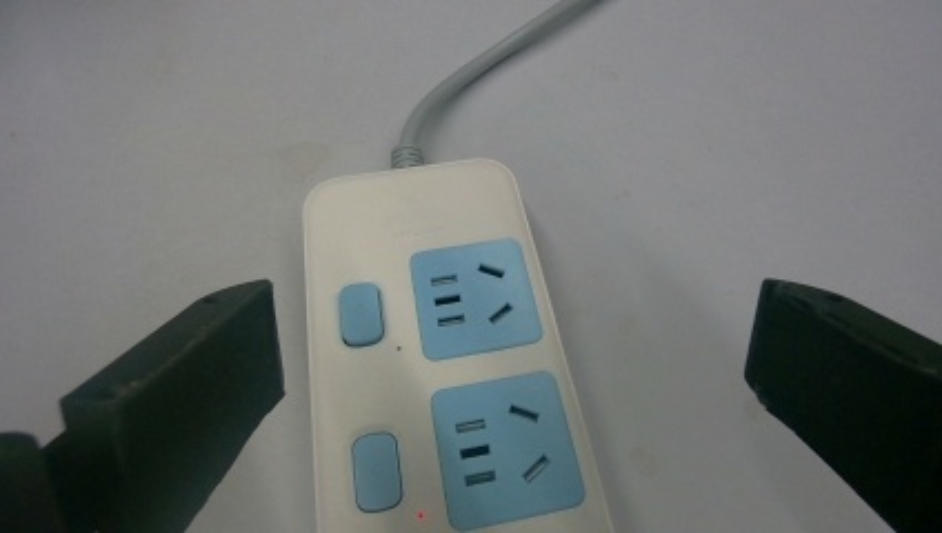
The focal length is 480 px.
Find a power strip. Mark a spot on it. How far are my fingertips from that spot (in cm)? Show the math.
Where the fingertips would meet: at (508, 294), depth: about 11.2 cm
Power strip: at (445, 354), depth: about 13.2 cm
Ahead = object depth - fingertip depth = 13.2 - 11.2 = 2.0 cm
Right of the fingertips: about -1.6 cm
Down from the fingertips: about 1.8 cm
Straight-line distance = sqrt(ahead^2 + right^2 + down^2) = sqrt(2.0^2 + (-1.6)^2 + 1.8^2) = 3.1 cm
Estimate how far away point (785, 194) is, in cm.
19.3
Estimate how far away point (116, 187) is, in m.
0.19
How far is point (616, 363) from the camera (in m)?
0.16
